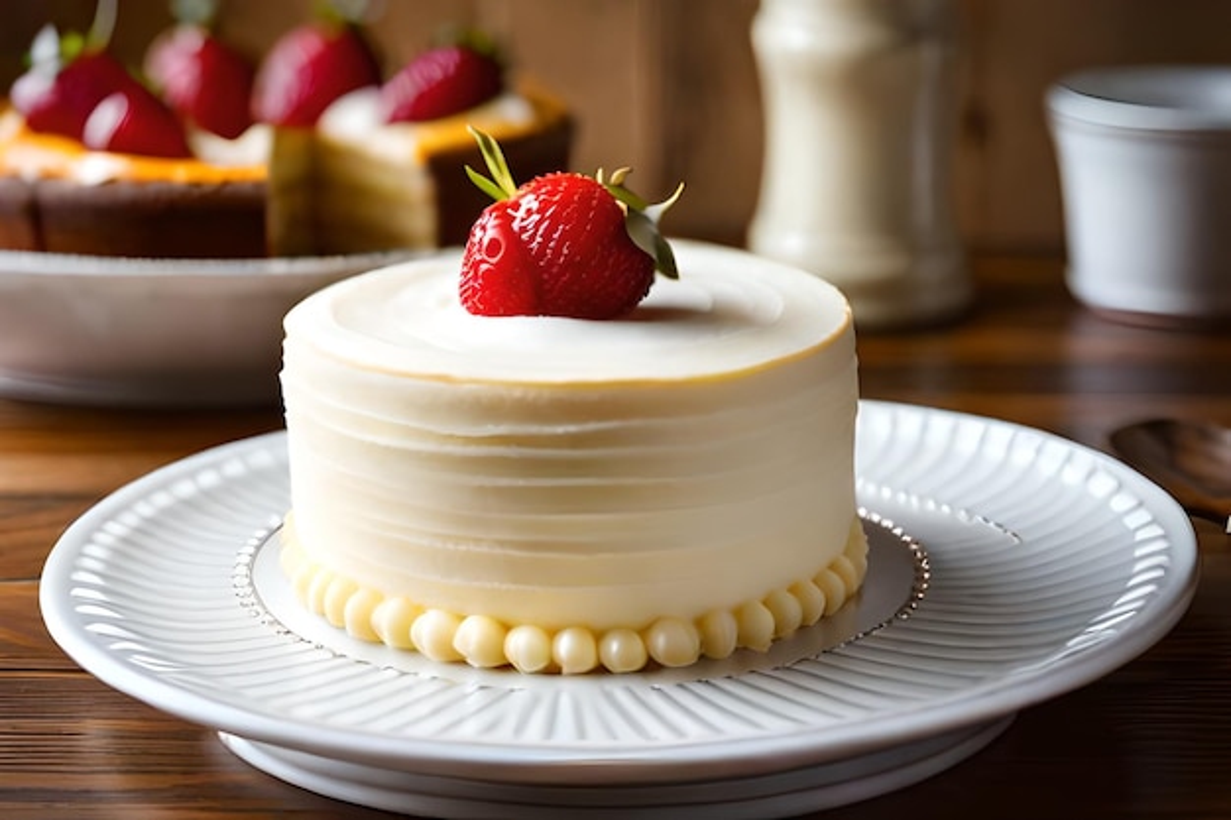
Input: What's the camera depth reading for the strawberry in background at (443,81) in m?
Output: The distance from the camera to the strawberry in background at (443,81) comes out to 0.868 m.
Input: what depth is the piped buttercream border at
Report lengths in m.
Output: From where the picture was taken, the piped buttercream border is about 0.546 m away.
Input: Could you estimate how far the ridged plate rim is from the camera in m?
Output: The camera sees the ridged plate rim at a depth of 0.517 m.
